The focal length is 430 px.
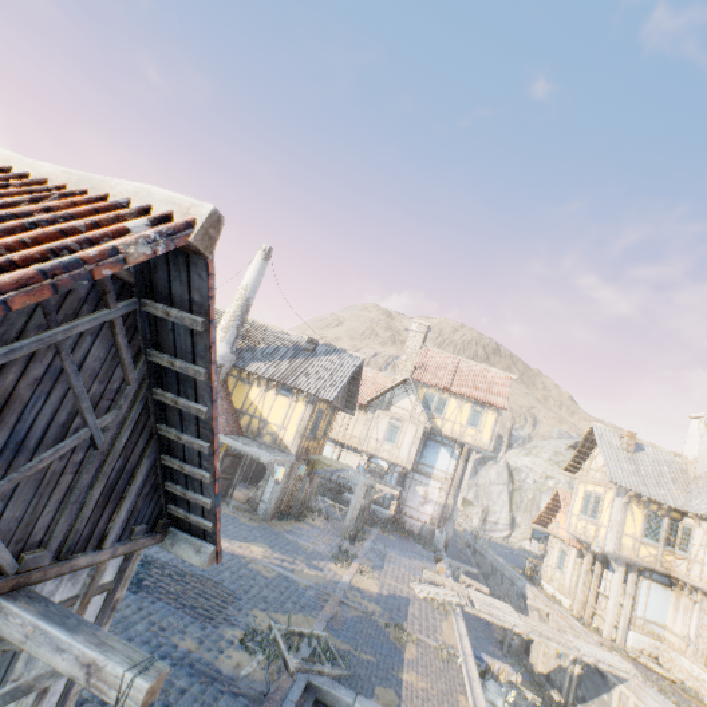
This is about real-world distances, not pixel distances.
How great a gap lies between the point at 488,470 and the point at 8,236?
68440 mm

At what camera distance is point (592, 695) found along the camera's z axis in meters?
18.8

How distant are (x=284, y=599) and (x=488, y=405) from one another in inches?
815

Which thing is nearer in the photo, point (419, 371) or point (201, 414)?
point (201, 414)

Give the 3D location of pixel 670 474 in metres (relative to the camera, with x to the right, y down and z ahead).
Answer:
(16.44, 6.24, 22.32)

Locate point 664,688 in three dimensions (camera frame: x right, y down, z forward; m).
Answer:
(12.04, 12.90, 17.19)

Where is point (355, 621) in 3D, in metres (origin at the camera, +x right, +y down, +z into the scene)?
(0.07, 7.73, 12.96)

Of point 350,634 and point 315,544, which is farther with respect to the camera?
point 315,544

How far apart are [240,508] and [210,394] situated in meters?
17.8

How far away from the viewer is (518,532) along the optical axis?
57886 millimetres

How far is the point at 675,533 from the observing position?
20922 mm

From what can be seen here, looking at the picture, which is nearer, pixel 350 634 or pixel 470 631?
pixel 350 634

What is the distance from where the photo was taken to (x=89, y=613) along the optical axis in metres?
4.93

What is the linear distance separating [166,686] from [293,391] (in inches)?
526

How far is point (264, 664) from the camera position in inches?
364

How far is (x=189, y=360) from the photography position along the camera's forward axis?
3786 mm

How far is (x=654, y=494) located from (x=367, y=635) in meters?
16.6

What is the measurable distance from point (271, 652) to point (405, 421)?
21.5 metres

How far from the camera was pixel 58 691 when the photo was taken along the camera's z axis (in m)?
4.89

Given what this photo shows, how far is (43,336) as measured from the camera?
9.36ft

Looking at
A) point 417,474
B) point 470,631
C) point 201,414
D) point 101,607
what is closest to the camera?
point 201,414

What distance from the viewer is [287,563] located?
15493mm

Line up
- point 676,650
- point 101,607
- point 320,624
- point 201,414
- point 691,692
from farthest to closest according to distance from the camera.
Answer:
point 676,650
point 691,692
point 320,624
point 101,607
point 201,414
